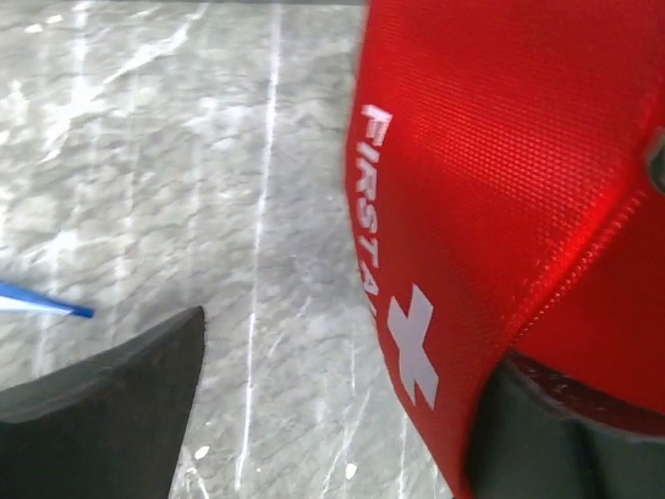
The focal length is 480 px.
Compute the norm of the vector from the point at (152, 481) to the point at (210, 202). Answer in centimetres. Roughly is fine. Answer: 18
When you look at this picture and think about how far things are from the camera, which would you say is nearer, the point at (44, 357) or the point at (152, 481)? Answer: point at (152, 481)
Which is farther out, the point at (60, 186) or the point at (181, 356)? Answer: point at (60, 186)
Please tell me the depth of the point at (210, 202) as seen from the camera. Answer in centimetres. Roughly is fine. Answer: 27
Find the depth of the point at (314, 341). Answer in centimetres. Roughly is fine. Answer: 31
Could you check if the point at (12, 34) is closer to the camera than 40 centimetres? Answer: yes
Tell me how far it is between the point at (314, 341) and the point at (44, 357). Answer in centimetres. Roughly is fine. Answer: 15
